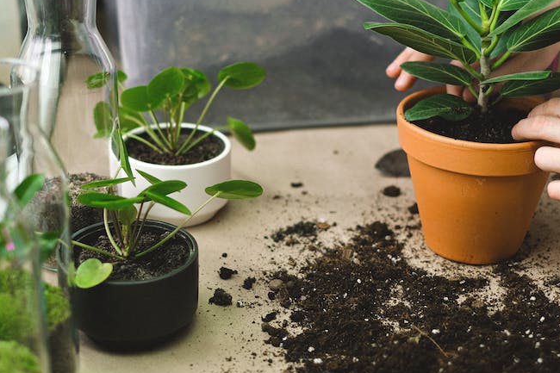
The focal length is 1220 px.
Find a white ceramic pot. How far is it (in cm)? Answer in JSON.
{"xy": [184, 175], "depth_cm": 121.0}
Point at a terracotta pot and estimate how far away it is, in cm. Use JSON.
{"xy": [470, 189], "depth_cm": 113.1}
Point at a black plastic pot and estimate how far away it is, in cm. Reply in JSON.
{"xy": [139, 301], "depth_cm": 100.9}
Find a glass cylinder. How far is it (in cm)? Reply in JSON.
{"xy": [71, 77], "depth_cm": 114.0}
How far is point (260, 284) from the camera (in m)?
1.138
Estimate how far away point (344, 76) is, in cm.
145.1
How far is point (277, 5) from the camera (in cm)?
139.6
